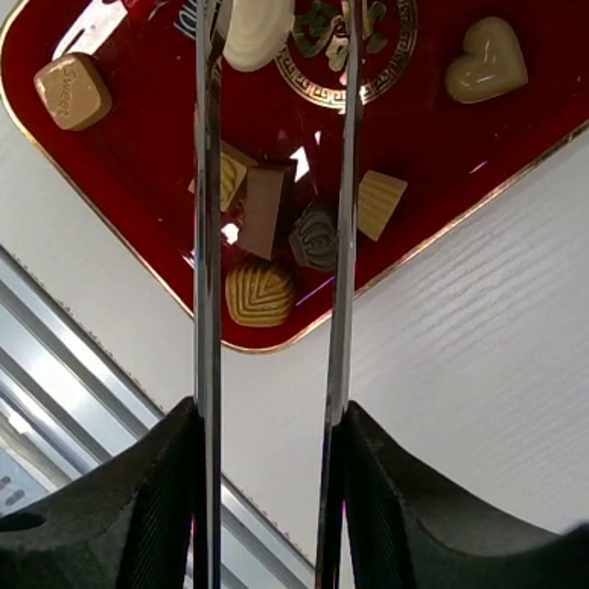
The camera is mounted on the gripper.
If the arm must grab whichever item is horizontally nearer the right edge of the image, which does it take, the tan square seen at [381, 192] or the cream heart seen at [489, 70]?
the cream heart
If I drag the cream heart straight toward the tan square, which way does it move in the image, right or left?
left
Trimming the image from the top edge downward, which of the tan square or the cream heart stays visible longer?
the tan square
